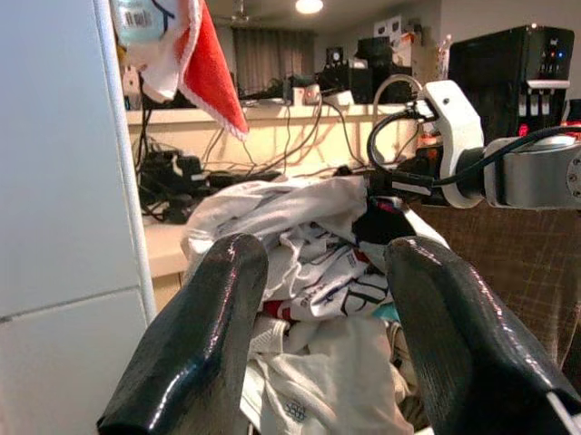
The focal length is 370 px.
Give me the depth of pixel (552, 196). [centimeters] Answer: Estimated at 27.4 cm.
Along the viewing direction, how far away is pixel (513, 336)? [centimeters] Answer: It's 6.0 cm away.
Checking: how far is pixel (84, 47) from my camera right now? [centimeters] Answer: It's about 26.3 cm away.
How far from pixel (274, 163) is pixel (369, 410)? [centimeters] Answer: Around 88.8 cm.
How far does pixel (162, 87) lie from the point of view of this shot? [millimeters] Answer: 402 mm.
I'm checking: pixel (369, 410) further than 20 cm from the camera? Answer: Yes.
